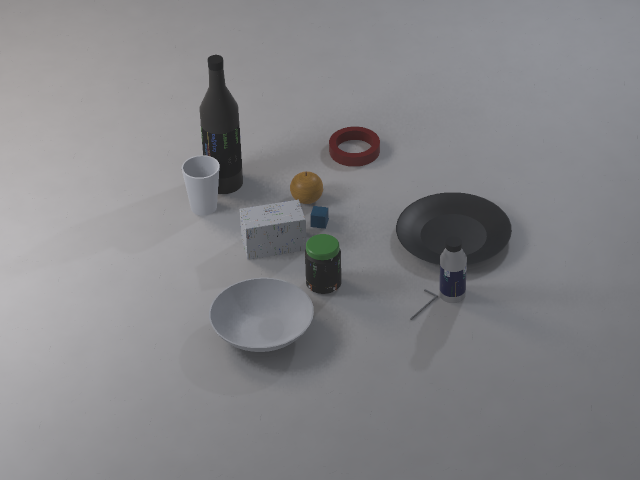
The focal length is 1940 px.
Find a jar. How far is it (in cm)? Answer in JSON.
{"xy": [323, 264], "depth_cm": 358.3}
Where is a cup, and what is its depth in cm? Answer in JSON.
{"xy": [201, 183], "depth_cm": 376.1}
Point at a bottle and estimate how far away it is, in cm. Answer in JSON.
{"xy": [221, 128], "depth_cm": 377.0}
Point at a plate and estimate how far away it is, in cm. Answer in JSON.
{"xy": [450, 219], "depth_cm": 379.1}
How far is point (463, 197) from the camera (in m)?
3.820
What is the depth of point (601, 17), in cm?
432.5
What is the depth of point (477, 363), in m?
3.485
